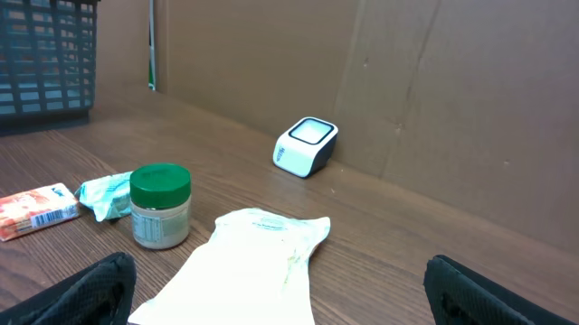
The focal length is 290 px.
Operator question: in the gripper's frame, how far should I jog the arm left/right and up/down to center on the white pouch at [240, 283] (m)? The gripper should go 0.05 metres left and 0.16 metres down.
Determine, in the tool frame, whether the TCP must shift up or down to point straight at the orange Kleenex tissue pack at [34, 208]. The gripper should go down.
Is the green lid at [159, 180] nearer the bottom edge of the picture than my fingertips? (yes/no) No.
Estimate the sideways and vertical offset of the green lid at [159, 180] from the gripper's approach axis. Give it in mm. The in-plane displacement from the gripper axis to the green lid at [159, 180] amounts to 144 millimetres left and 84 millimetres down.
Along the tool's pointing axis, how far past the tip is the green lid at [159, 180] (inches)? Close to 9 inches.
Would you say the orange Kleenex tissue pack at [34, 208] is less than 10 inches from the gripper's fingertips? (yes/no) No.
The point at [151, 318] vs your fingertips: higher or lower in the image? In the image, the point at [151, 318] appears lower than the fingertips.
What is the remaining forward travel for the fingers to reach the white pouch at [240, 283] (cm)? 14 centimetres along the approach axis.
